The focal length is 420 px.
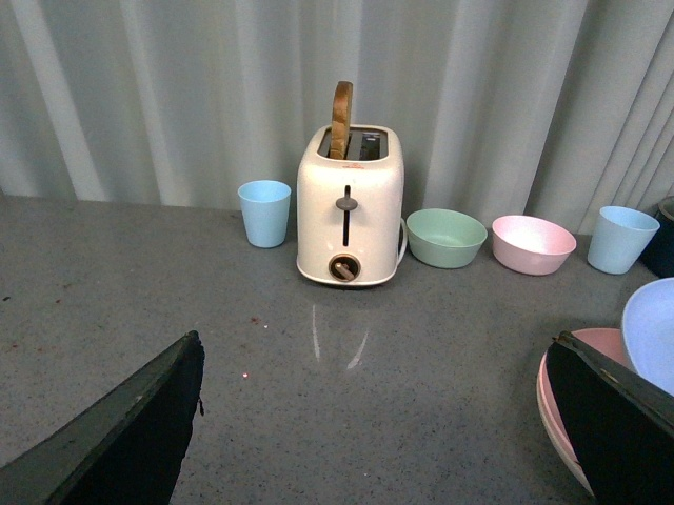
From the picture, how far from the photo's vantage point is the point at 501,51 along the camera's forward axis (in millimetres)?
606

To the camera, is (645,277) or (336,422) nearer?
(336,422)

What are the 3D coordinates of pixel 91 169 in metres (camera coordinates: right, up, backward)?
(-0.434, 0.157, -0.737)

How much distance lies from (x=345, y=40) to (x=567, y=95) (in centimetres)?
34.3

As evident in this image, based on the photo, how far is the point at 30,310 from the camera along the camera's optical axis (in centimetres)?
51.2

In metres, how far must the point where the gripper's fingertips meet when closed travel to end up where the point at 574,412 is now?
0.04

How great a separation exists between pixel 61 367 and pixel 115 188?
0.44 m

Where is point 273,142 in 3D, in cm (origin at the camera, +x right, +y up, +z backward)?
(-10.4, 19.1, -68.9)

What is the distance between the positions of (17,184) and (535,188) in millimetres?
942

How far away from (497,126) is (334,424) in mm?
514

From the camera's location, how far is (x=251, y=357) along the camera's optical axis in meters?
0.45

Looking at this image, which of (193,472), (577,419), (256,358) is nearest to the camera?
(577,419)

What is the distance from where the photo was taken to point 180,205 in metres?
0.78

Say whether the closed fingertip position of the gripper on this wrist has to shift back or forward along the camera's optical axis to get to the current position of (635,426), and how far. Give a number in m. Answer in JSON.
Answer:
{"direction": "back", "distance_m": 0.028}

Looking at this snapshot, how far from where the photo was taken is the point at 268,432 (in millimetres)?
374

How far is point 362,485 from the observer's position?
0.34m

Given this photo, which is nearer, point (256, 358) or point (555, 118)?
point (256, 358)

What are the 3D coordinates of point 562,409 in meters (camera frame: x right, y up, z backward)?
(0.051, -0.034, -0.093)

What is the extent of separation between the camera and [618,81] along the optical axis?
0.57 meters

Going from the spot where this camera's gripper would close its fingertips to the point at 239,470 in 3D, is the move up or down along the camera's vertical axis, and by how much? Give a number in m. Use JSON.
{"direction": "down", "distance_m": 0.153}

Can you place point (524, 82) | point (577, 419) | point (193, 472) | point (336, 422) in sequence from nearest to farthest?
1. point (577, 419)
2. point (193, 472)
3. point (336, 422)
4. point (524, 82)

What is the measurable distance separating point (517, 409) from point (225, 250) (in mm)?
452

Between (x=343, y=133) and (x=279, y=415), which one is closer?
(x=279, y=415)

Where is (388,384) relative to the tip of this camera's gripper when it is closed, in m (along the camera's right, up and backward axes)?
(0.043, -0.107, -0.326)

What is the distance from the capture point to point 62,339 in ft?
1.54

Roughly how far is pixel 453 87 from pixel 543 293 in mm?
323

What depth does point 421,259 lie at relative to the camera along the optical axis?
2.068 ft
